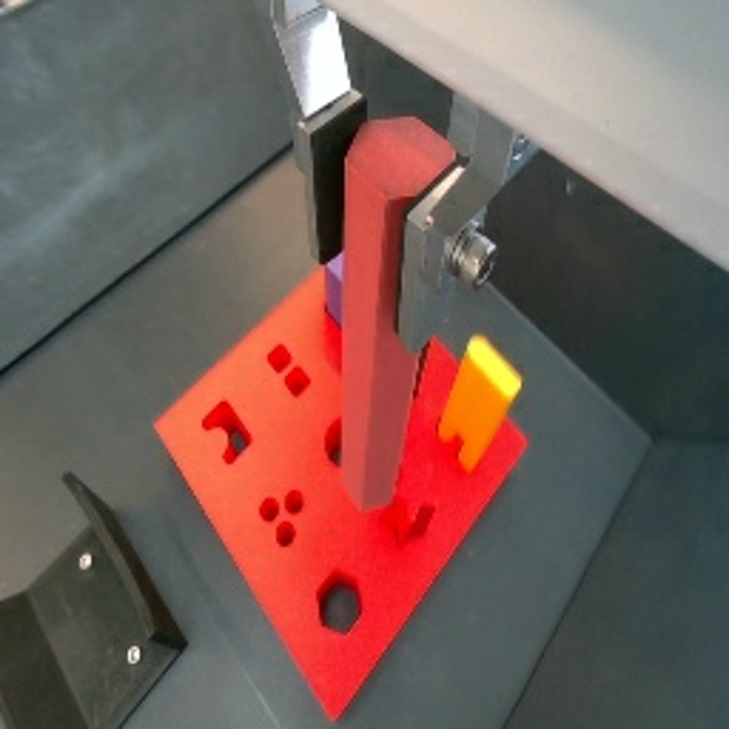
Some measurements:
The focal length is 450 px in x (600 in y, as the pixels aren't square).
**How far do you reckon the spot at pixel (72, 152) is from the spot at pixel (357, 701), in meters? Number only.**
0.485

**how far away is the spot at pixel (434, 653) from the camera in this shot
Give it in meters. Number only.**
0.363

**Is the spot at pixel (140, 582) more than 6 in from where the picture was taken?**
yes

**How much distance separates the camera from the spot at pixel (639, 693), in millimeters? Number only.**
304

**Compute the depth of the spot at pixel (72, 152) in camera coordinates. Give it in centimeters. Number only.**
46.0

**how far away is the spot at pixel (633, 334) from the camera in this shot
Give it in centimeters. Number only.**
41.8

